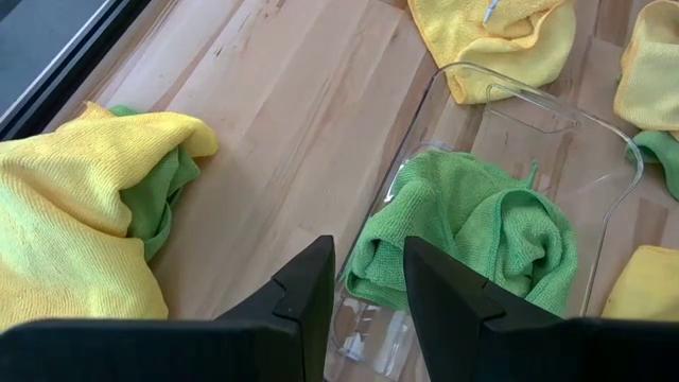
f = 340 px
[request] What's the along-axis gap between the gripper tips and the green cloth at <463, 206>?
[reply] Around 16.1 cm forward.
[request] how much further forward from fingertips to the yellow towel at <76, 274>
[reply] That'd be 11.2 cm.
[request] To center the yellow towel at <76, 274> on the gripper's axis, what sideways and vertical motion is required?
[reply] Shift 20.1 cm left and 8.2 cm down.
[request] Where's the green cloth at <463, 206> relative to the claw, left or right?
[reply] My answer: right.
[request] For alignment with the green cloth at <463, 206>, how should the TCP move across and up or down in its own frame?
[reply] Shift 8.7 cm right and 4.9 cm down.
